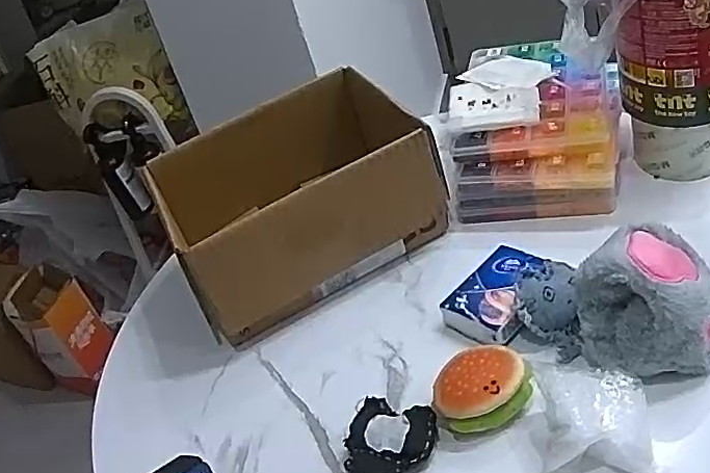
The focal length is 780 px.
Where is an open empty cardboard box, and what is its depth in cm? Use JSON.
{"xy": [300, 200], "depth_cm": 53.6}
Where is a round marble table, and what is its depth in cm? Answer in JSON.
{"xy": [274, 423], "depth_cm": 51.2}
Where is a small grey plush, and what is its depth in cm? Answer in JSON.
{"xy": [547, 300], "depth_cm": 51.1}
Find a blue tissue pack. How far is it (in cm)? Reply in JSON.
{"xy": [482, 293], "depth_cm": 53.6}
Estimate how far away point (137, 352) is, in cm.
59.5
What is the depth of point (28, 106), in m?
1.638
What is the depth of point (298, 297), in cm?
56.9
